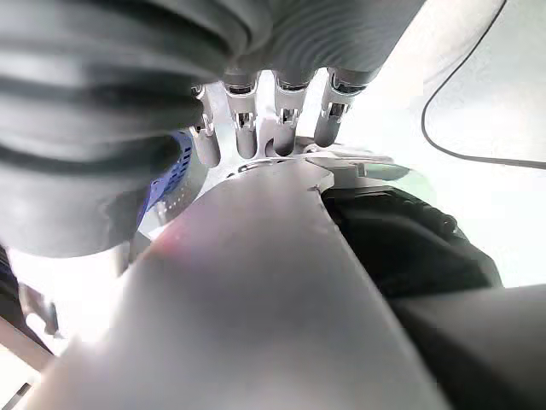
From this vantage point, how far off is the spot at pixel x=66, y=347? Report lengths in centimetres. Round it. 7 cm or so.
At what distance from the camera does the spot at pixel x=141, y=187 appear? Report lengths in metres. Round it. Roughly 0.06 m from the viewpoint.
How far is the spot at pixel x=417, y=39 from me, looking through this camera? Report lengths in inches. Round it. Looks like 22 in.
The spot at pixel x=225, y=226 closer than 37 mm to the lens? Nope
